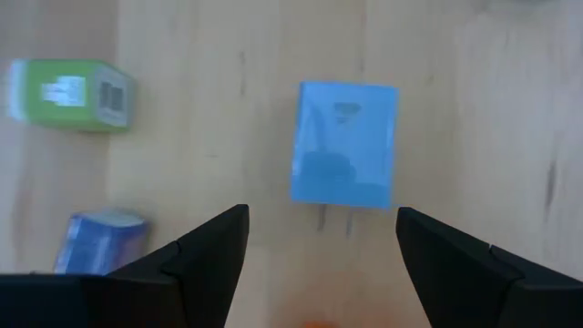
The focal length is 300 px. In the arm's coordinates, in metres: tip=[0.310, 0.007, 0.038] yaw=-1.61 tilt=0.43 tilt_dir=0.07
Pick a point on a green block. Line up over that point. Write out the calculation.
Green block: at (69, 94)
Spot straight below the gripper: (318, 210)
Error right in the image ≈ -0.113 m
Error up in the image ≈ 0.054 m
Image right, in the arm's axes = (cos(yaw), sin(yaw)) = (cos(-1.61), sin(-1.61)) = (-0.039, -0.999)
Image up, in the arm's axes = (-sin(yaw), cos(yaw)) = (0.999, -0.039)
Move = error right · image right + error up · image up = -0.113 · (-0.039, -0.999) + 0.054 · (0.999, -0.039) = (0.058, 0.111) m
Goal = tip + move = (0.310, 0.007) + (0.058, 0.111) = (0.368, 0.118) m
Distance to move = √(0.058² + 0.111²) = 0.125 m
Lined up before the move (within 0.02 m)? 0.125 ≥ 0.02, so no
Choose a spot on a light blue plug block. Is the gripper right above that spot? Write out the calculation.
Light blue plug block: at (347, 112)
Spot straight below the gripper: (318, 210)
Error right in the image ≈ 0.012 m
Error up in the image ≈ 0.046 m
Image right, in the arm's axes = (cos(yaw), sin(yaw)) = (cos(-1.61), sin(-1.61)) = (-0.039, -0.999)
Image up, in the arm's axes = (-sin(yaw), cos(yaw)) = (0.999, -0.039)
Move = error right · image right + error up · image up = 0.012 · (-0.039, -0.999) + 0.046 · (0.999, -0.039) = (0.045, -0.014) m
Goal = tip + move = (0.310, 0.007) + (0.045, -0.014) = (0.355, -0.007) m
Distance to move = √(0.045² + (-0.014)²) = 0.047 m
Lined up (within 0.02 m)? 0.047 ≥ 0.02, so no
